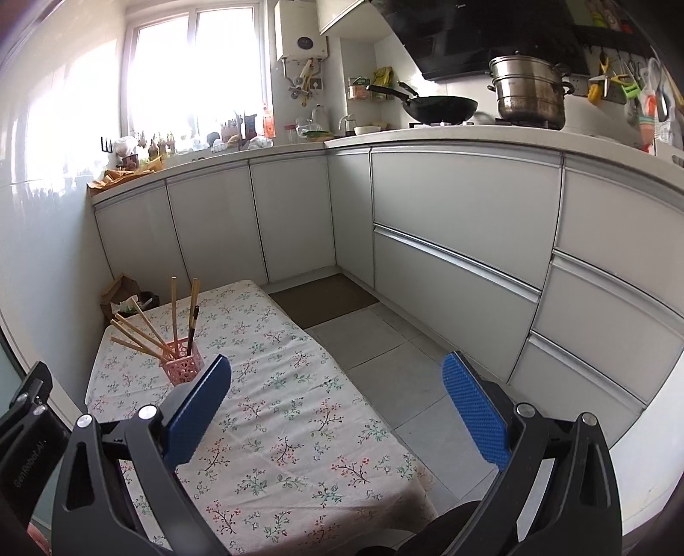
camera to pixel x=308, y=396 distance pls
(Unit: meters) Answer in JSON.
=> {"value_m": 0.440}
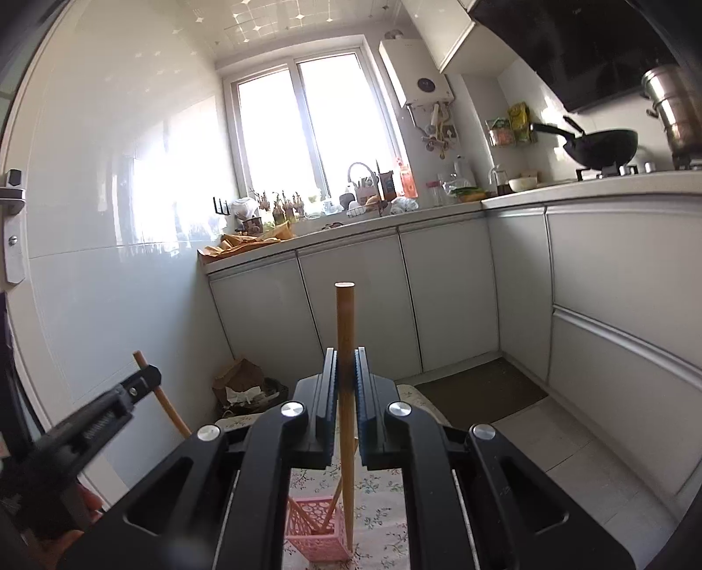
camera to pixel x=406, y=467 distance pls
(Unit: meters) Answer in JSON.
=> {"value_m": 0.064}
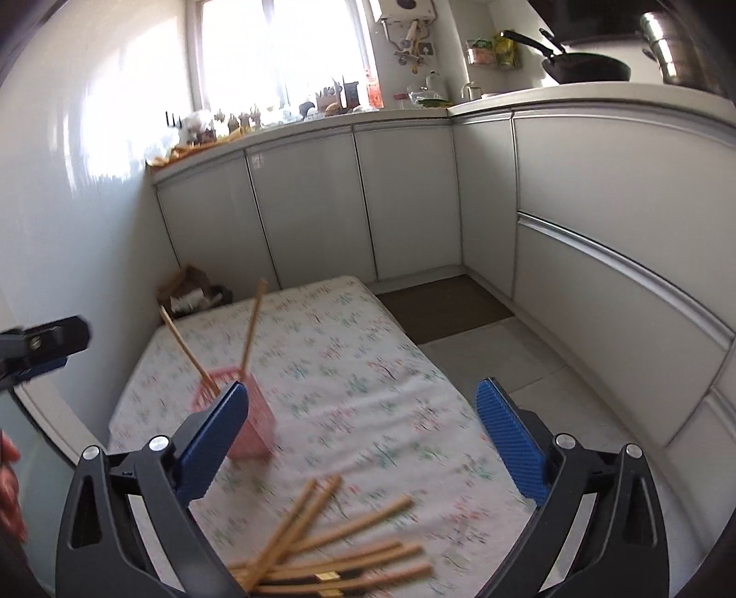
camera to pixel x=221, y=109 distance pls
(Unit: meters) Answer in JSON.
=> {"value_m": 1.197}
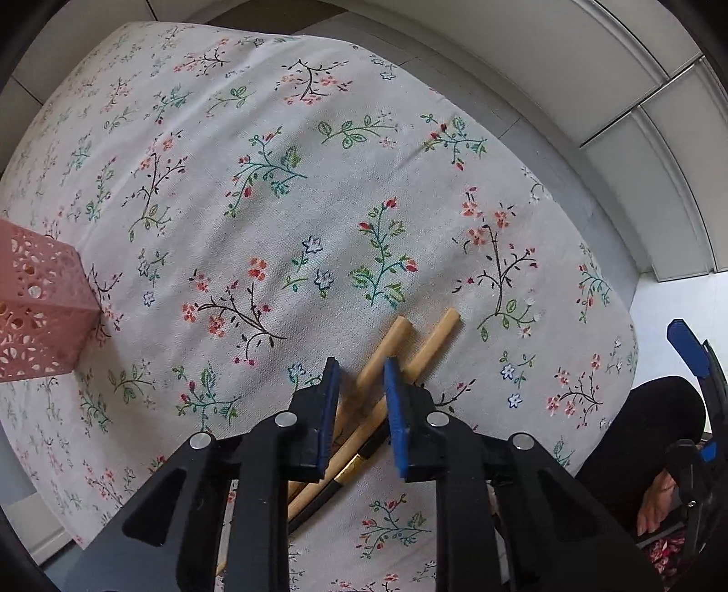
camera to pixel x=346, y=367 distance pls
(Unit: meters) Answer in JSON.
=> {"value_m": 0.128}
